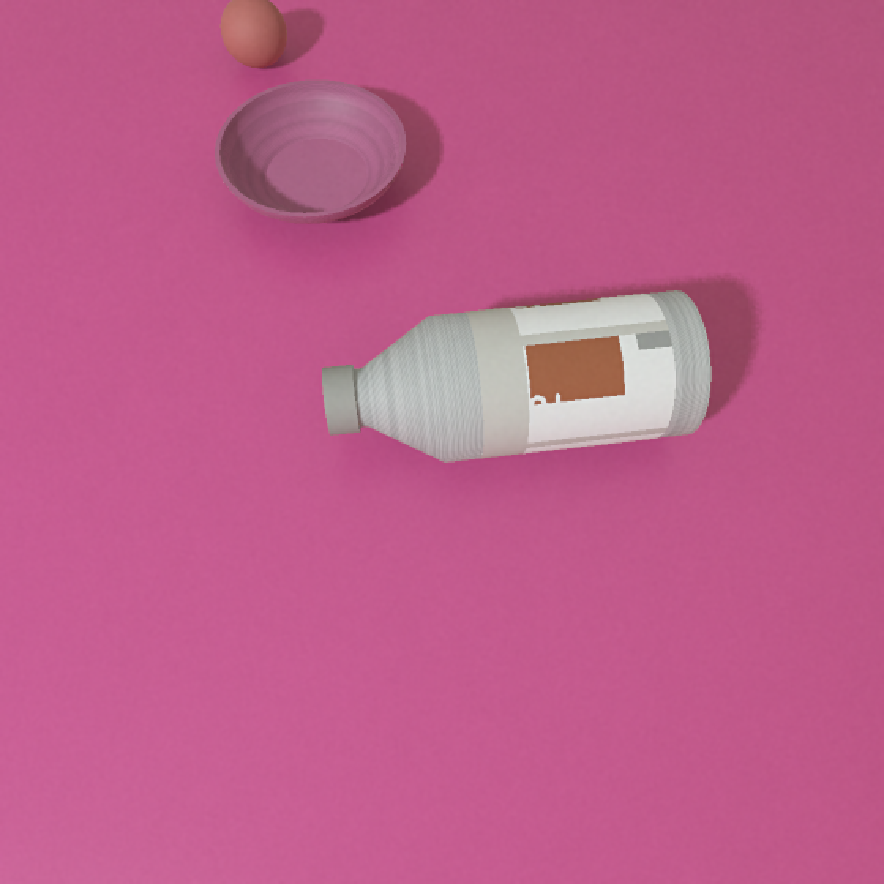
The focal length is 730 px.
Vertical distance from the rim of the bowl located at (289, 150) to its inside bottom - 22 mm
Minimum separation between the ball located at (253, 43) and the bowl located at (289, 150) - 41 mm
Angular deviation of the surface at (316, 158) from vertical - 90°
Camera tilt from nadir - 26°
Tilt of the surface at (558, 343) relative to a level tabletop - 5°
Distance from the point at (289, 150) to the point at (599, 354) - 241 mm
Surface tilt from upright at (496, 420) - 32°
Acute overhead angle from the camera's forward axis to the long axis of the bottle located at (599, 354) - 82°
